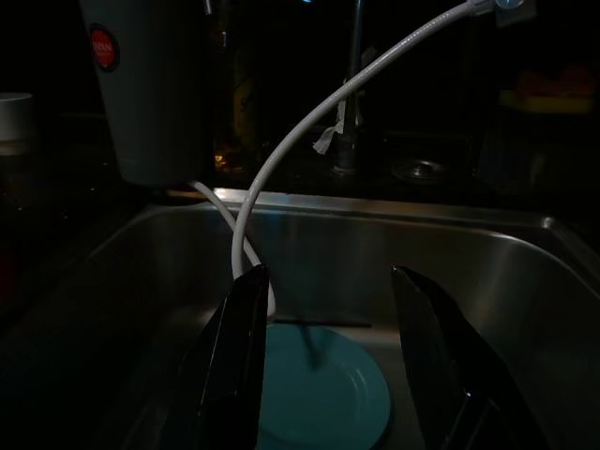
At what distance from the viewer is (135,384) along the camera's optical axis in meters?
0.44

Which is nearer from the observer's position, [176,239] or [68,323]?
[68,323]

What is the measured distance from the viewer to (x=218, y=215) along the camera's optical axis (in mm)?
487

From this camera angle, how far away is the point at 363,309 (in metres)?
0.51

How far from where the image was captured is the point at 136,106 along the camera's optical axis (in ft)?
1.38

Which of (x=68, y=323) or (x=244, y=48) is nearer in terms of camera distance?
(x=68, y=323)

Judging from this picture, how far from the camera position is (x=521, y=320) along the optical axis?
0.43 m

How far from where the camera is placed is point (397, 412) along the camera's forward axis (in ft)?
1.37

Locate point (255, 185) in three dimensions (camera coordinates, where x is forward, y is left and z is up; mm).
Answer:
(370, 43, 30)

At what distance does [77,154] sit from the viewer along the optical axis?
56.2 cm

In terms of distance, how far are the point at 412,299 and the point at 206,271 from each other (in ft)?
1.44

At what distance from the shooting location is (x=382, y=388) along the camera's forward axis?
437 millimetres

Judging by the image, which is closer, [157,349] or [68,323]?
[68,323]

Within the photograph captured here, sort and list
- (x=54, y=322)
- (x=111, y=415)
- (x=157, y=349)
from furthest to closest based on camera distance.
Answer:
(x=157, y=349) > (x=111, y=415) > (x=54, y=322)

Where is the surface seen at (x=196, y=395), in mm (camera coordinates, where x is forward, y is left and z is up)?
(63, 17, -30)

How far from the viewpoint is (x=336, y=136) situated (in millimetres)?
488

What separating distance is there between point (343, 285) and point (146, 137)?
301mm

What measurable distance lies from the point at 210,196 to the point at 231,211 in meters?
0.03

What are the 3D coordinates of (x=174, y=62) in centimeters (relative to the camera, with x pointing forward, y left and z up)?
(41.6, 13.7, 16.8)

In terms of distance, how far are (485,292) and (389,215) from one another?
0.499ft

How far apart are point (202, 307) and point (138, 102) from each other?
275mm

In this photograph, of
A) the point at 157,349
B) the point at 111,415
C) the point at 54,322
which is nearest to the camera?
the point at 54,322

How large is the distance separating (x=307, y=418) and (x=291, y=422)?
19mm
